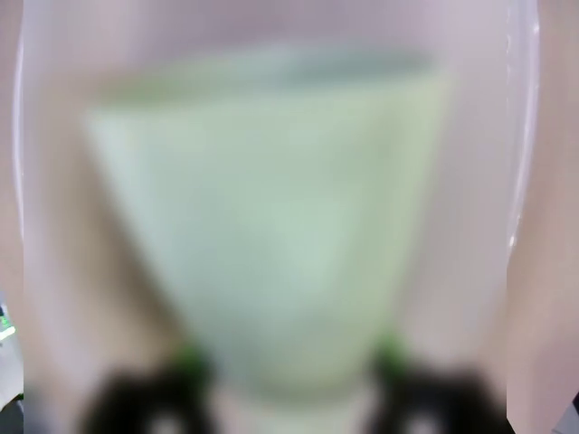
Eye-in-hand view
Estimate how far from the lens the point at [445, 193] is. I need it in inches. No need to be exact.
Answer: 6 inches
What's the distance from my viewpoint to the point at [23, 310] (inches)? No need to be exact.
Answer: 10 inches
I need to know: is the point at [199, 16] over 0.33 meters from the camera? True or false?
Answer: False
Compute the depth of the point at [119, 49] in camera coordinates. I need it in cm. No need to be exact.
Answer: 17 centimeters
